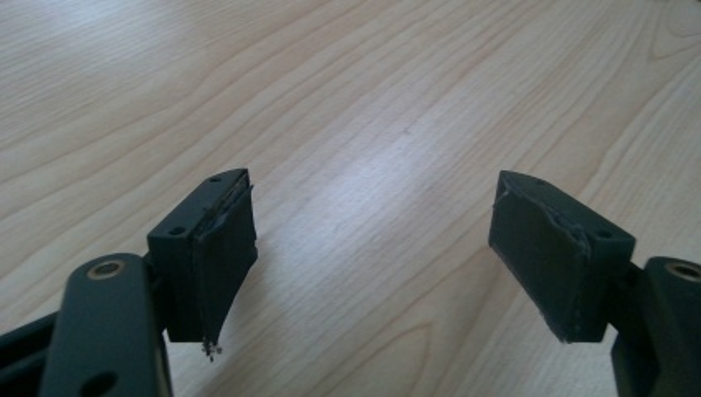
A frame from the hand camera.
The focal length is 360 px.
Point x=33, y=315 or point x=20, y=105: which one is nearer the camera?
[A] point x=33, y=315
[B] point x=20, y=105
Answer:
A
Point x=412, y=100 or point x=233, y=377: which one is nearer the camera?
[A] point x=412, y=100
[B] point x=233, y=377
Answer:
B
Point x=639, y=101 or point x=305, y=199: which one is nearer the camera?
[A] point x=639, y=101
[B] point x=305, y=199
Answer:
B
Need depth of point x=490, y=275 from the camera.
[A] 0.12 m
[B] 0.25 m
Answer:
A
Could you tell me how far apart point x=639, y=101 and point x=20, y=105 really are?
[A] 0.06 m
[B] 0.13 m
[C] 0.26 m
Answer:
C
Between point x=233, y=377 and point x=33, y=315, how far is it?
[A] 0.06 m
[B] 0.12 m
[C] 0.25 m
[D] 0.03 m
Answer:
A
